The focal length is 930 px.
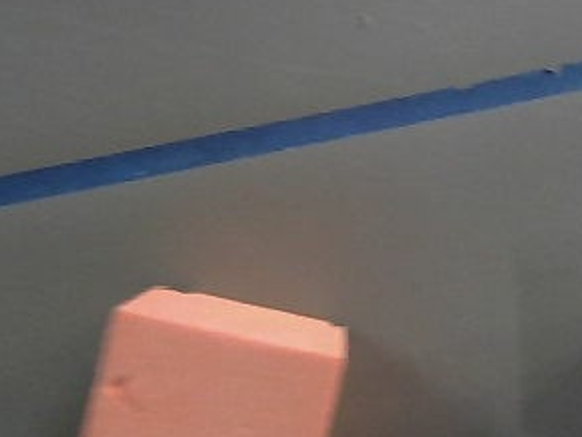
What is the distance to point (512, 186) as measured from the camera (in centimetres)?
32.3

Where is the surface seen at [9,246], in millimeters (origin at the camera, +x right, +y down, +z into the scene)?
(-93, 9, 330)

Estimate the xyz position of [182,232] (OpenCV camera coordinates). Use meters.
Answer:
(-0.036, 0.004, 0.327)

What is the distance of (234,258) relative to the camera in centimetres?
32.7

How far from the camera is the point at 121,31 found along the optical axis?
1.066 ft

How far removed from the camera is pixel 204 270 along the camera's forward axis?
1.075 ft

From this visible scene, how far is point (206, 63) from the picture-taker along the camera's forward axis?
32.4cm

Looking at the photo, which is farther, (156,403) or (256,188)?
(256,188)

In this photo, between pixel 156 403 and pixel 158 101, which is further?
pixel 158 101

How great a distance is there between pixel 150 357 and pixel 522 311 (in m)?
0.132

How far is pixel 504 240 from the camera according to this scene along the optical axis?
32.4cm

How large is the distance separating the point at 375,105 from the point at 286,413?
0.369ft

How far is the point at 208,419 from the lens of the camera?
270mm

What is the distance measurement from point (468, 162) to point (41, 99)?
0.482ft

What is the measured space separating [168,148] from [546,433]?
0.541ft

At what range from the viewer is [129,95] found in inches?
12.83

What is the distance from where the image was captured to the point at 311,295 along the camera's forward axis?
0.327 metres

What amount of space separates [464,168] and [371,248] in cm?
4.3

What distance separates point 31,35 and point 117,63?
30 mm

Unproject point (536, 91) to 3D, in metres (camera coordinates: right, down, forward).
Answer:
(0.087, -0.045, 0.322)
